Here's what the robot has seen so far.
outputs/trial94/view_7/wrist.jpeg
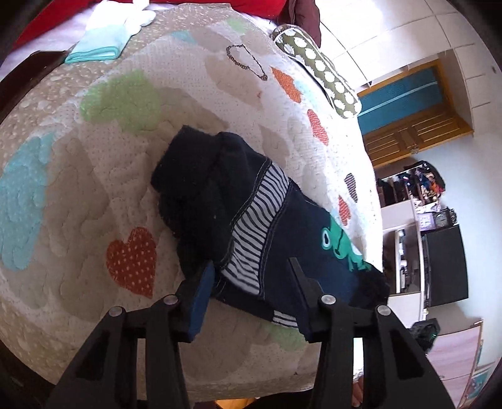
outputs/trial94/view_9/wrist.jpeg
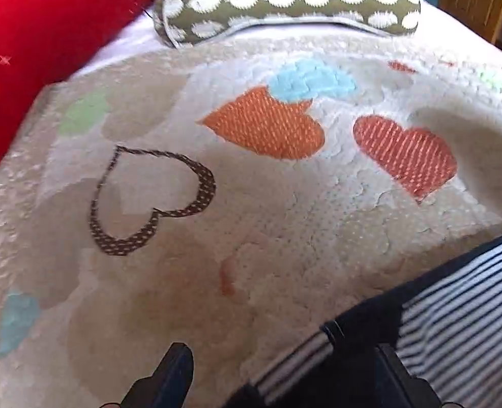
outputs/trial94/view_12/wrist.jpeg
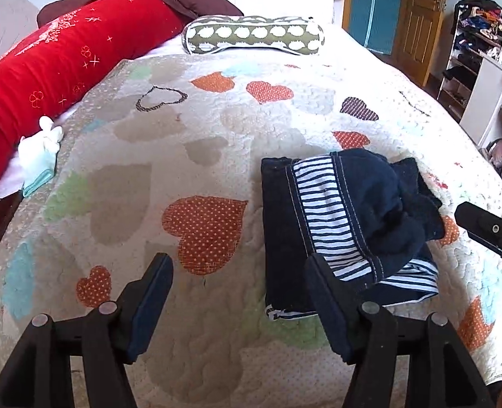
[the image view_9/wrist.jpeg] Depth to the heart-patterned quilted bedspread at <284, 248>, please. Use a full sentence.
The distance between the camera and the heart-patterned quilted bedspread at <284, 248> comes out to 18.9 cm.
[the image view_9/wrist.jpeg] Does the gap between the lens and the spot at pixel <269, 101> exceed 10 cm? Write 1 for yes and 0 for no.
1
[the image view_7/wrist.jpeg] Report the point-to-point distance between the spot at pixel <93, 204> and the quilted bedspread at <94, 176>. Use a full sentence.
Measured in 3D, the distance from the spot at pixel <93, 204> to the quilted bedspread at <94, 176> is 2.1 cm.
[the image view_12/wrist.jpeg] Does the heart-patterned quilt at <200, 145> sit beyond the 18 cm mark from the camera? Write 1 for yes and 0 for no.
1
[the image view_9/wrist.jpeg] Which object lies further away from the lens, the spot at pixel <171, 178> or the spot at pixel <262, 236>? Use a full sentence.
Of the spot at pixel <171, 178> and the spot at pixel <262, 236>, the camera is farther from the spot at pixel <171, 178>.
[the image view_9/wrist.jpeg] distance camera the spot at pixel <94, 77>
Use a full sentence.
The camera sees the spot at pixel <94, 77> at a depth of 38.7 cm.
